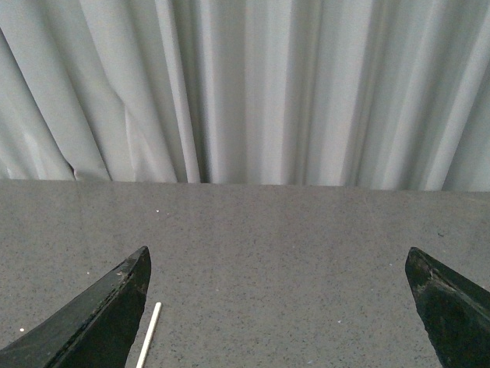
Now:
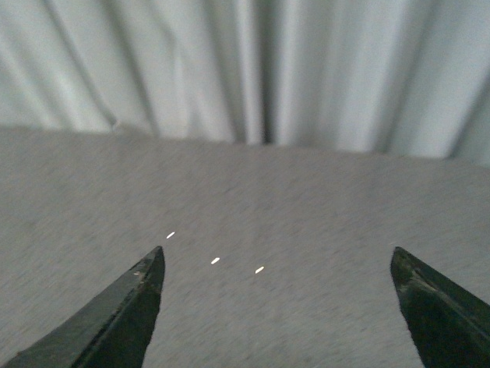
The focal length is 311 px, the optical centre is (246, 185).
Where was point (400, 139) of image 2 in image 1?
[310, 173]
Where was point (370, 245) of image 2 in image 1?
[278, 249]
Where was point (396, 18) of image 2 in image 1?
[284, 84]
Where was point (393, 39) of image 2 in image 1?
[286, 98]
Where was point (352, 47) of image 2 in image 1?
[260, 105]
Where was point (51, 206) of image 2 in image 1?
[10, 239]
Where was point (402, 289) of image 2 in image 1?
on the gripper
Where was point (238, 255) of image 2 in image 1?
[172, 263]
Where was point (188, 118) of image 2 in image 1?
[137, 164]
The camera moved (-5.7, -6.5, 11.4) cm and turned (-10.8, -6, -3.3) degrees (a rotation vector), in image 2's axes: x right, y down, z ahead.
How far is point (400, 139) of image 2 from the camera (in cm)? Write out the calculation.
In image 1: (310, 173)
Lens distortion: small
Without the rotation = (310, 173) rotated by (10.8, 6, 3.3) degrees = (349, 117)
Shift in x = 349 - 400 = -51 px
Pixels from centre = 349 - 246 = 103 px
Depth = (focal length · move right - pixels from centre · move ahead) / shift = (311 · (-5.7) - 103 · 11.4) / (-51) = (-1772.7 - 1174.2) / (-51) = -2946.9 / (-51) = 57.8 cm
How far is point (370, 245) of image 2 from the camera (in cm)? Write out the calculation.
In image 1: (278, 249)
Lens distortion: small
Without the rotation = (278, 249) rotated by (10.8, 6, 3.3) degrees = (308, 193)
Shift in x = 308 - 370 = -62 px
Pixels from centre = 308 - 246 = 62 px
Depth = (focal length · move right - pixels from centre · move ahead) / shift = (311 · (-5.7) - 62 · 11.4) / (-62) = (-1772.7 - 706.8) / (-62) = -2479.5 / (-62) = 40.0 cm
